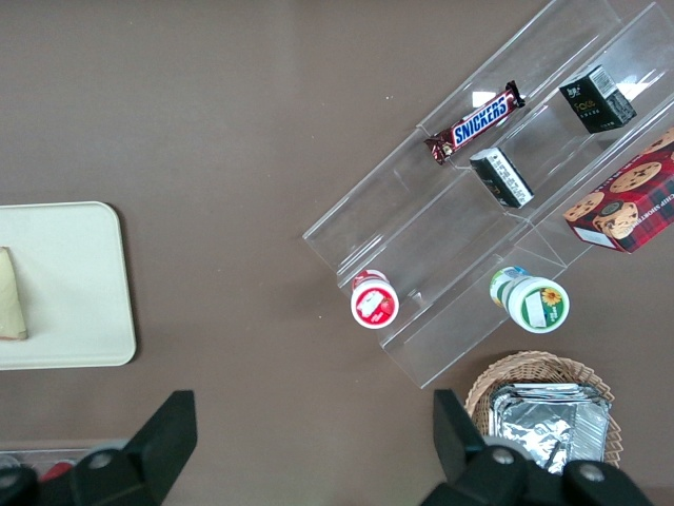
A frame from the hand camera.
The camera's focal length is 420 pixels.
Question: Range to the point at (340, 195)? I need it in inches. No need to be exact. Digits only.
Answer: 24

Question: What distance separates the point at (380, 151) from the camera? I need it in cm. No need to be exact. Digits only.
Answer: 61

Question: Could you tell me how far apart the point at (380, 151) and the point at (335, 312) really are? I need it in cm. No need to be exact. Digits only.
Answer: 25

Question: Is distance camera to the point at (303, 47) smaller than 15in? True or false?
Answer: false

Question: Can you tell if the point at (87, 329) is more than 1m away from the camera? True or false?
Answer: false

